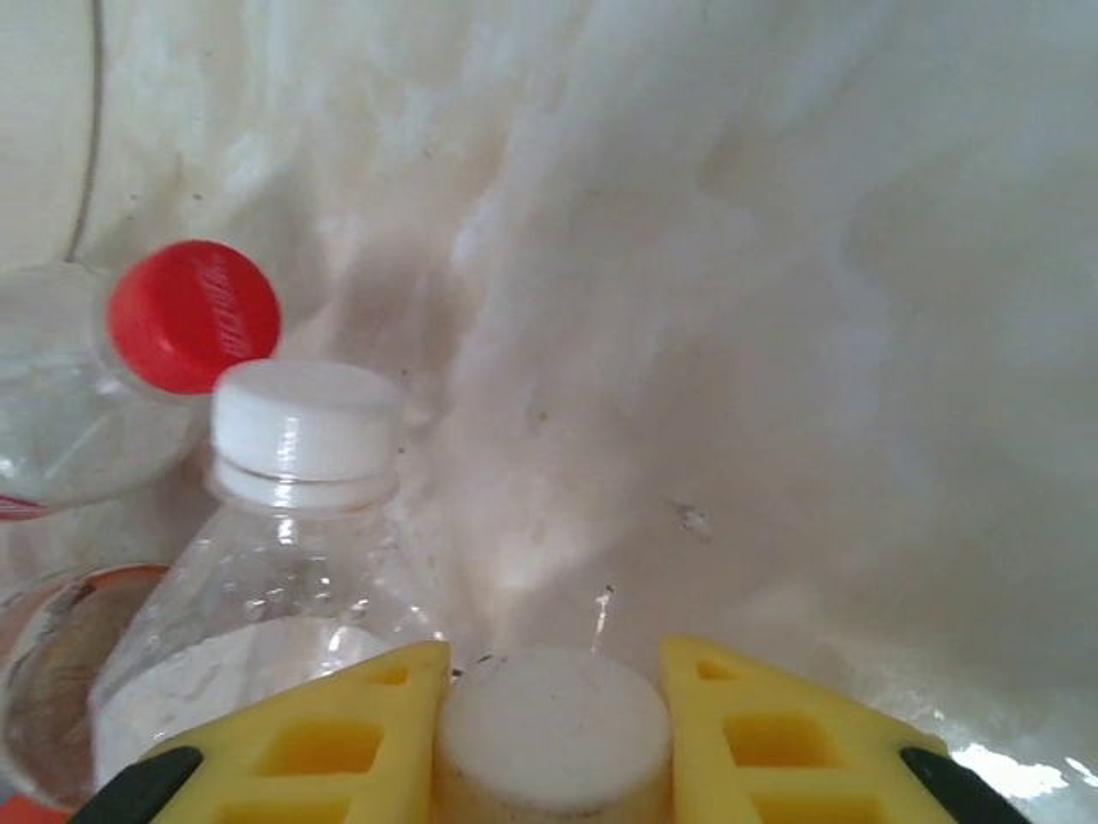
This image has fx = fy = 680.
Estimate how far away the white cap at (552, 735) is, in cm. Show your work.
Actual size ≈ 2.3 cm
Edges: (438, 735), (669, 735)
Apparent size = 669 − 438 = 231 px
Distance from the camera = focal length × actual size / apparent size = 680 × 2.3 / 231 = 6.8 cm
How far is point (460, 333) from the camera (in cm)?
14.0
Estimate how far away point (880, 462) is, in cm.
9.7
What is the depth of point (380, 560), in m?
0.127
